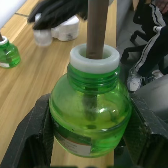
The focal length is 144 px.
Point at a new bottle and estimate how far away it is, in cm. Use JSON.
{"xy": [89, 112], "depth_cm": 6.3}
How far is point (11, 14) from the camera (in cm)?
40.5
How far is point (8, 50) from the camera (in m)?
0.259
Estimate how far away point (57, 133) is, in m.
0.074
